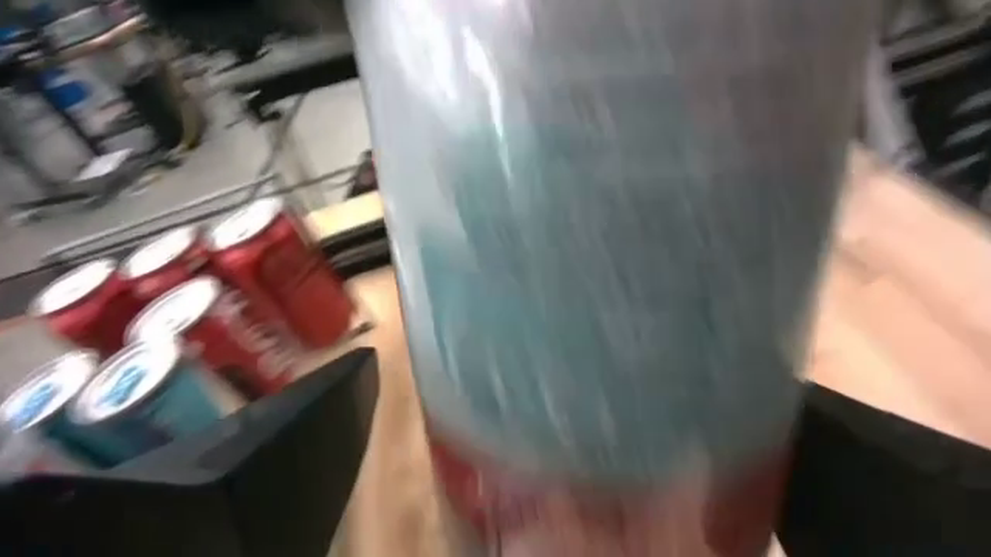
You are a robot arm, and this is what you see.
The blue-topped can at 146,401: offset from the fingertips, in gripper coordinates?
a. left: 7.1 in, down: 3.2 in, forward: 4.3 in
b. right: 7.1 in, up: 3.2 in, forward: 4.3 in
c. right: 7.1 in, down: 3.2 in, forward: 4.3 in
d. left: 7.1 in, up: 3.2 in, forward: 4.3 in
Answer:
a.
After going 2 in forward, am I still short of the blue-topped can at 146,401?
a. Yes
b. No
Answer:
a.
